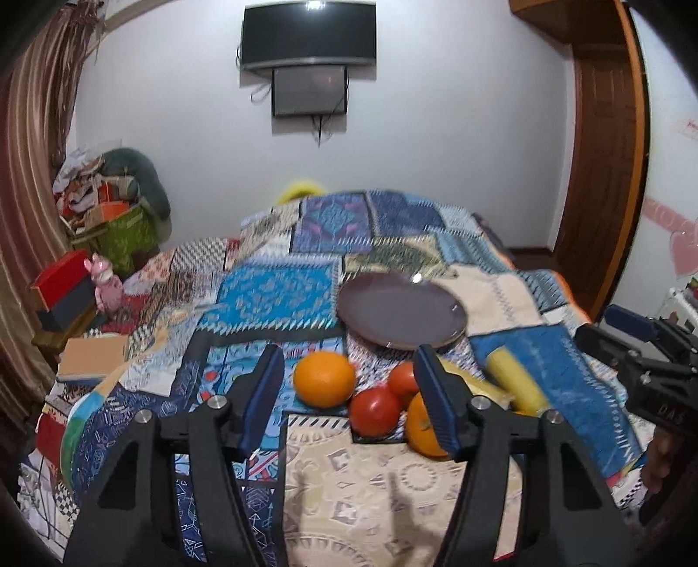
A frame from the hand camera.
The point at (340, 61) or the purple plate near (402, 311), farther from camera? The point at (340, 61).
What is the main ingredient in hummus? Chickpeas
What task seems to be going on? A gripper seems to be picking up produce, perhaps to put it on the plate.
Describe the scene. A bed or table covered with a patchwork cloth holds a dark plate and several round red and orange items that look like fruit or vegetables, along with longer yellowish ones. Black gripper jaws are in the foreground, and a screen is mounted on the pale wall behind. Curtains and a pile of belongings are on the left, with a brown door on the right.
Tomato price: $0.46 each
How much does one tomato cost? $0.46
From the camera, how far is the point at (222, 380), in millimetres? A rough figure will do. 287 mm.
Where along the depth axis is the point at (356, 469), counting from the camera, in millimetres? A rough figure will do. 181 mm.
What's the z-distance of the point at (414, 432) from the camera, in millimetres? A rough figure will do. 199 mm.
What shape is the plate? The plate is round.
